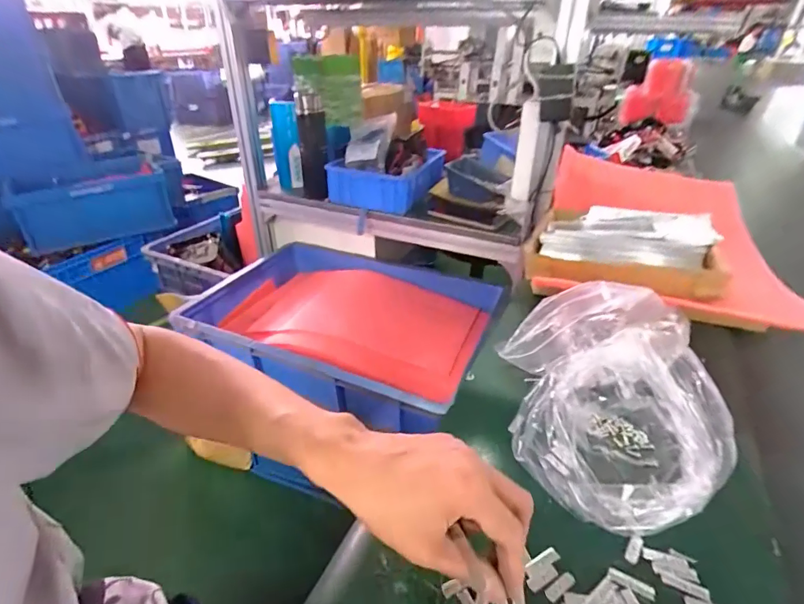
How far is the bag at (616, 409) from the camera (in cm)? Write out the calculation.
Opposite edges: (616, 283), (616, 534)
True size ≈ 23.7 cm
Size in the image = 534 − 283 = 251 px
Focal length ≈ 430 px
Depth = focal length × true size / size in the image = 430 × 23.7 / 251 = 40.6 cm
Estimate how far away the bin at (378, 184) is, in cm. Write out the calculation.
Opposite edges: (327, 188), (442, 175)
True size ≈ 28.8 cm
Size in the image = √((442 − 327)² + (188 − 175)²) = 116 px
Depth = focal length × true size / size in the image = 430 × 28.8 / 116 = 106.8 cm
